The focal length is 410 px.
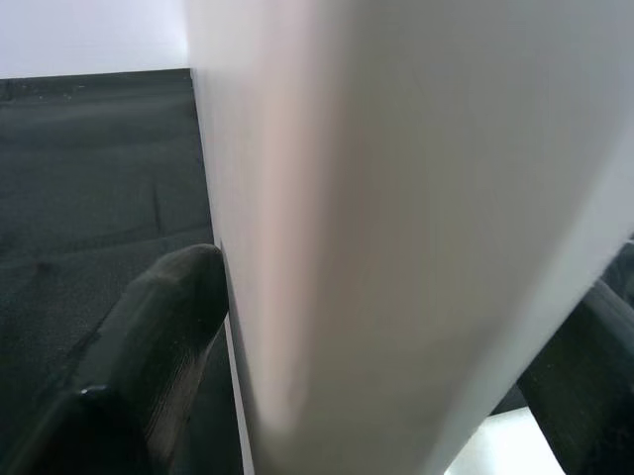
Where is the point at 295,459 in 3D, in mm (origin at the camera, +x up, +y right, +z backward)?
(-39, -5, -69)

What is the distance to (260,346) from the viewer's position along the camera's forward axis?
0.06 m

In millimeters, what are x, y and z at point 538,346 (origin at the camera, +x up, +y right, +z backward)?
(-19, 36, -67)

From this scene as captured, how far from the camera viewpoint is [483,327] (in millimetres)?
60

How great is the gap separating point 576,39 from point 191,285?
0.07m

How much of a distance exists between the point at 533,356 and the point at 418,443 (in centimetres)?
2.5

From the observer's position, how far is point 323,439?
6.6cm

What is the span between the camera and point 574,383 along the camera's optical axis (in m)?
0.06

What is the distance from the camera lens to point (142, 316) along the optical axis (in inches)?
2.41

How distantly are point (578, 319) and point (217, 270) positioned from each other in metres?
0.07

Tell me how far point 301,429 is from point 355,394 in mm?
12

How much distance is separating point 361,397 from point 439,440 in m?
0.02

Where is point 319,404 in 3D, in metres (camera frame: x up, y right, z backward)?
(-0.026, -0.001, -0.061)

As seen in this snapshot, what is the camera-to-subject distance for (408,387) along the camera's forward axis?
0.06m

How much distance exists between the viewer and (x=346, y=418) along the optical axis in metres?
0.06

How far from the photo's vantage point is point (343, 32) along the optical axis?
3.9cm

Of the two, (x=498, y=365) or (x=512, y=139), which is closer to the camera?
(x=512, y=139)

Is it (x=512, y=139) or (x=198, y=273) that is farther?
(x=198, y=273)

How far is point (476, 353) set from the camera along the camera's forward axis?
6.3 cm
